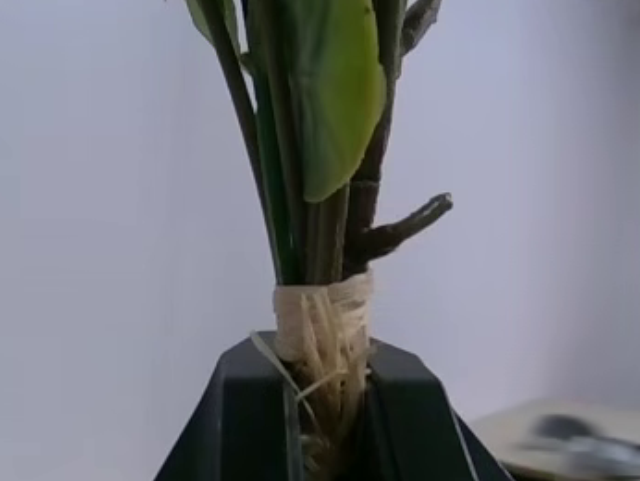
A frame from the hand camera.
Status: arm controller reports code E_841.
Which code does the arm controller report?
The arm controller reports code E_841.
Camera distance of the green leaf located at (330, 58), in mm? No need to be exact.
77
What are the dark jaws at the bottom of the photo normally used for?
They are used for gripping and holding objects.
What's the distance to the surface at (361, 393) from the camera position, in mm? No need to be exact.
79
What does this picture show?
A bundle of green and brown plant stems, tied with pale fibre, is held between two dark gripper jaws in front of a plain pale wall.
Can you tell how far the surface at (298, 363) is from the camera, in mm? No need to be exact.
78
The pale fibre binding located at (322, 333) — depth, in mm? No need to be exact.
78
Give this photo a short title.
Bundle of stems in a gripper
